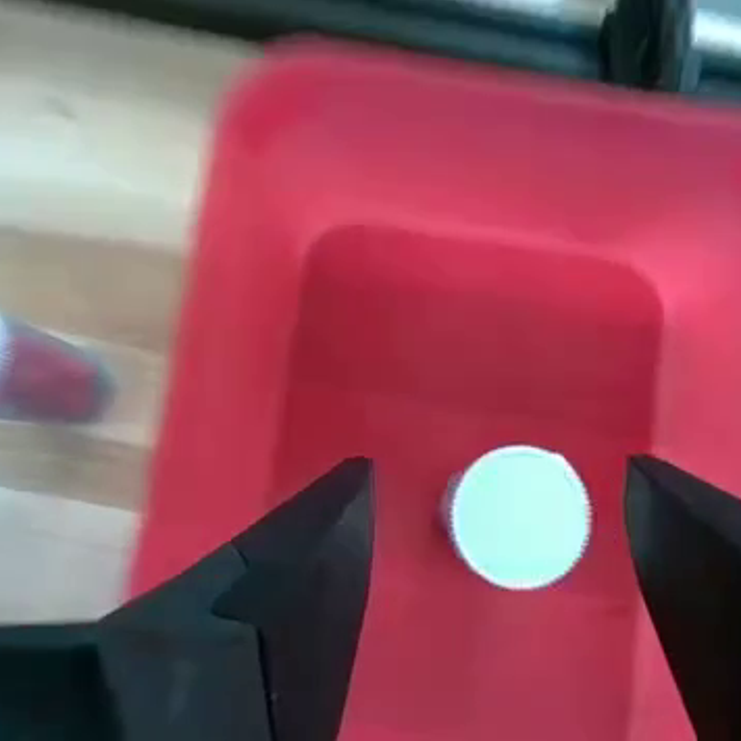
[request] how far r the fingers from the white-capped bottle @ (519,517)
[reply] Approximately 2.1 centimeters
